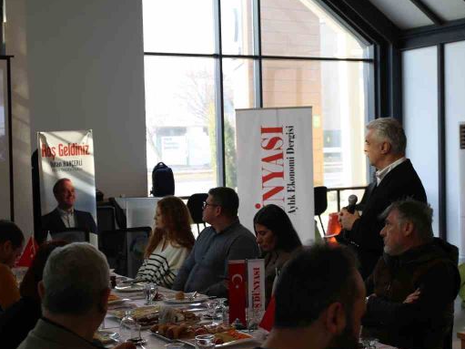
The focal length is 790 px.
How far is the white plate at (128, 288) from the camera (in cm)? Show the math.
Edge pixels: (113, 290), (143, 286)
Physical size: about 19.1 cm
Size in the image = sqrt((143 - 113)^2 + (290 - 286)^2) = 30 px
Distance = focal length * physical size / size in the image = 790 * 19.1 / 30 = 503.0 cm
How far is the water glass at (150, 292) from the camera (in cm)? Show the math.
Edge pixels: (150, 282), (150, 304)
Physical size: about 12.6 cm
Size in the image = 304 - 282 = 22 px
Distance = focal length * physical size / size in the image = 790 * 12.6 / 22 = 452.5 cm
